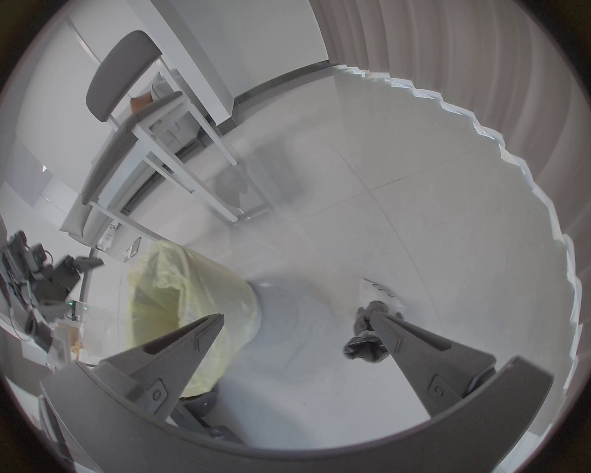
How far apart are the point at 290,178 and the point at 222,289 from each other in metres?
0.455

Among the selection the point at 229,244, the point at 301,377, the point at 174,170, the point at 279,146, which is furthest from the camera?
the point at 279,146

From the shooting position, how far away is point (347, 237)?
396 millimetres

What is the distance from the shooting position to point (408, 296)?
0.950 ft

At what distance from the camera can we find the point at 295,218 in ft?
1.555

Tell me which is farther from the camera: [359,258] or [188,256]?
[359,258]

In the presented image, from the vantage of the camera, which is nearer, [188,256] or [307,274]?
[188,256]

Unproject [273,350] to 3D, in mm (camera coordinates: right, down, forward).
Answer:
(-52, 272, 333)

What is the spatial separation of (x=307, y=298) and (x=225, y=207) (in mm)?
382

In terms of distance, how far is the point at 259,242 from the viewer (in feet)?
1.574

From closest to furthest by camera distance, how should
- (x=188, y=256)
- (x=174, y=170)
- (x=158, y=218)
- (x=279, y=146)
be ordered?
(x=188, y=256), (x=174, y=170), (x=279, y=146), (x=158, y=218)

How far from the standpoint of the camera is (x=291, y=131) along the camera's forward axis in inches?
28.16

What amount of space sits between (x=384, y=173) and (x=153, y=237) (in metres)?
0.863

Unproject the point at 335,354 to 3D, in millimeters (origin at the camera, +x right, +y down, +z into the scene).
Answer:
(85, 251, 290)

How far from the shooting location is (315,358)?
29.9 cm

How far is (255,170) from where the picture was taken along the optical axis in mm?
660

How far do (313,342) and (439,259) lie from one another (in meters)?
0.349

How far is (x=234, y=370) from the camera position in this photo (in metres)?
0.335

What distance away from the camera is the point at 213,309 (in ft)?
0.629

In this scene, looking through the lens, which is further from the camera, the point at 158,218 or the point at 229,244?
the point at 158,218

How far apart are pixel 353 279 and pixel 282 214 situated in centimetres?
28.2

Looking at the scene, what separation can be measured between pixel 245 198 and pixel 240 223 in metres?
0.112

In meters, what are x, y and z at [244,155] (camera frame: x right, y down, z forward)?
(-0.268, -0.430, 0.763)
